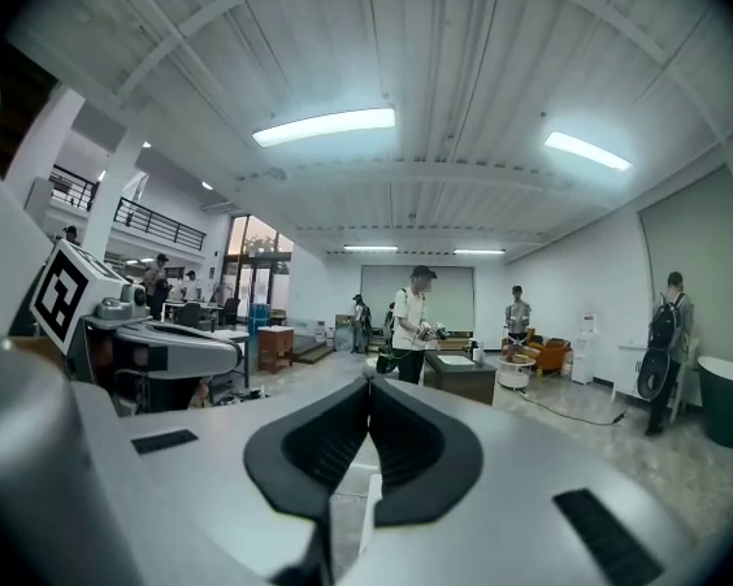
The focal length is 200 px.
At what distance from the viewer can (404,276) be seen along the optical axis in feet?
17.87

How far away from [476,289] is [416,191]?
3550 mm

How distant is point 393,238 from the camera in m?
4.04

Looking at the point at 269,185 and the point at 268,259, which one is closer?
the point at 269,185

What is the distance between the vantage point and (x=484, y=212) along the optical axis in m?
2.91

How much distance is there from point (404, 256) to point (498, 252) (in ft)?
8.15

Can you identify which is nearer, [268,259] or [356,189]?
[356,189]

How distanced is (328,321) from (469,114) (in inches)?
216.50

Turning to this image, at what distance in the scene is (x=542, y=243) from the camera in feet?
10.65

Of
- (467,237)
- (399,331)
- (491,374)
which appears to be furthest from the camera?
(467,237)

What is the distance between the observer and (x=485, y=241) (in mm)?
3635

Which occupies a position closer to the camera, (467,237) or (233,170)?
(233,170)

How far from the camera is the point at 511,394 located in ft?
7.69

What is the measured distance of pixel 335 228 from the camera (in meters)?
4.09

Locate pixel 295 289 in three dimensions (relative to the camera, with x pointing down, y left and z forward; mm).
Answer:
(-111, 2218, 5983)

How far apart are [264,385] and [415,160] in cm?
364.1

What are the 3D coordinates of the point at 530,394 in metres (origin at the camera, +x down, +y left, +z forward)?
(1.534, -2.393, 2.199)

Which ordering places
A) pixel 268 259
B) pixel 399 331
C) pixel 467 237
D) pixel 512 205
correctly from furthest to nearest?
pixel 268 259 > pixel 467 237 > pixel 512 205 > pixel 399 331

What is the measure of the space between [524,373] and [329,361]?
379.1cm

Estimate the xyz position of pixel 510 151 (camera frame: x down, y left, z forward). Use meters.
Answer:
(-1.511, -1.538, 1.507)

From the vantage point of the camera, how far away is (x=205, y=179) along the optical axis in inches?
76.43

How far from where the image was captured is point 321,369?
368.3 cm

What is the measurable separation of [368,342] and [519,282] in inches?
171.92
